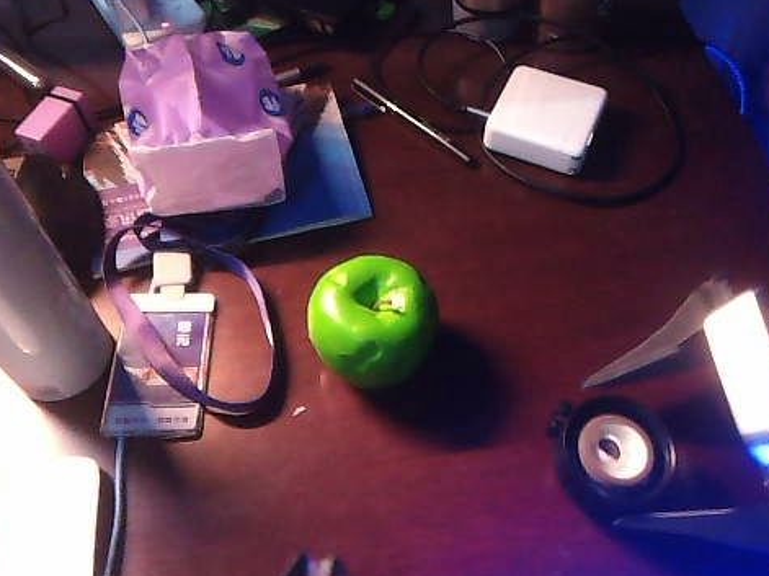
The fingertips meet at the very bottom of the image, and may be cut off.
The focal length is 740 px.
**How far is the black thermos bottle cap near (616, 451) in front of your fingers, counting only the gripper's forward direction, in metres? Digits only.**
0.249

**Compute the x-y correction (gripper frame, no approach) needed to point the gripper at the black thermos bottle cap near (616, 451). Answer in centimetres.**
right: 13.3 and down: 20.7

